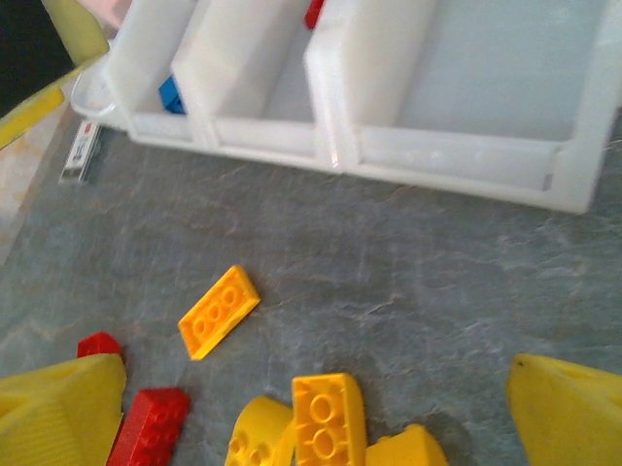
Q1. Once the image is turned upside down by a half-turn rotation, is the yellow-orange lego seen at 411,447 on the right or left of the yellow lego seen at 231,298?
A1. left

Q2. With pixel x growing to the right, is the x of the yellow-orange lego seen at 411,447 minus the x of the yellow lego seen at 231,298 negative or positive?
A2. positive

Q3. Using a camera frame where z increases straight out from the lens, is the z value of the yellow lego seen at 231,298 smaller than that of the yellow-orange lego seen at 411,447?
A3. no

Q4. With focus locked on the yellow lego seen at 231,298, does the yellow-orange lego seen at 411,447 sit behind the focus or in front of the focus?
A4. in front of the focus

